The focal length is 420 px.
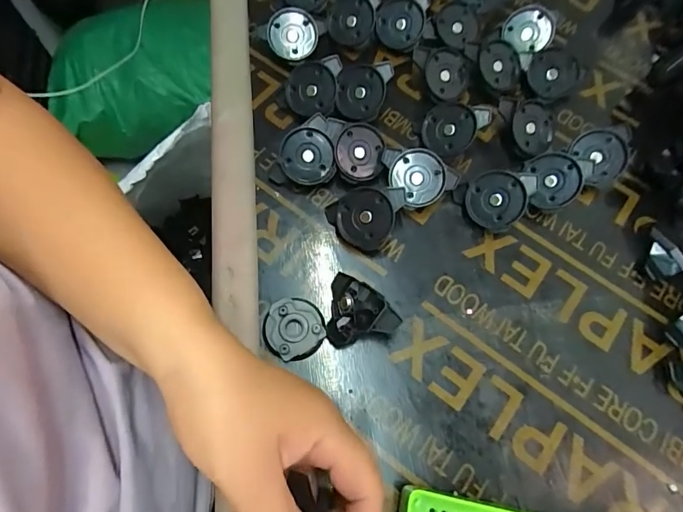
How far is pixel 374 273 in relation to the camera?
31.3 cm

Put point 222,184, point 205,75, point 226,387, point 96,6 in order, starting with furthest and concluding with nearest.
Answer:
point 96,6
point 205,75
point 222,184
point 226,387

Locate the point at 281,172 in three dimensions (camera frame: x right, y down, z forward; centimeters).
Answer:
(-4.6, -6.4, 32.6)

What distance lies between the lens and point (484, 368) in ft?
0.951

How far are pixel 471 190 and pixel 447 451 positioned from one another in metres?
0.186

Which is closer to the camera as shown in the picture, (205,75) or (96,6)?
(205,75)

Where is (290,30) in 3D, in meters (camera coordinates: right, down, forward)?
(-0.044, -0.193, 0.360)

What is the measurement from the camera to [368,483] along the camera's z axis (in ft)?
0.680

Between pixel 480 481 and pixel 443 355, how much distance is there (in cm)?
7.9

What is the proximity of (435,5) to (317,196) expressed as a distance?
233 mm

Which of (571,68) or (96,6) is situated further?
(96,6)

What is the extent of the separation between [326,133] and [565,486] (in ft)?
0.943

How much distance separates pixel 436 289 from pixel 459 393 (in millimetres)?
73

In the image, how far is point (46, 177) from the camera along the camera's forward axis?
248mm

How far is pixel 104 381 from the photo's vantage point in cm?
27.1

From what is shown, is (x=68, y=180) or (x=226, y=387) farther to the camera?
(x=68, y=180)

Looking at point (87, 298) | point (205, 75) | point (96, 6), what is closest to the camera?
point (87, 298)

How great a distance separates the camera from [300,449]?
0.207 meters

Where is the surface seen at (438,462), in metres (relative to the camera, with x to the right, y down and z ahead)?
(0.061, 0.131, 0.268)

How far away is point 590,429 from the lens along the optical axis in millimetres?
280

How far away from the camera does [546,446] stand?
273 mm

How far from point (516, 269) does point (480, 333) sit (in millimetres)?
59

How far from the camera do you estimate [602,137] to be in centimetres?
32.8
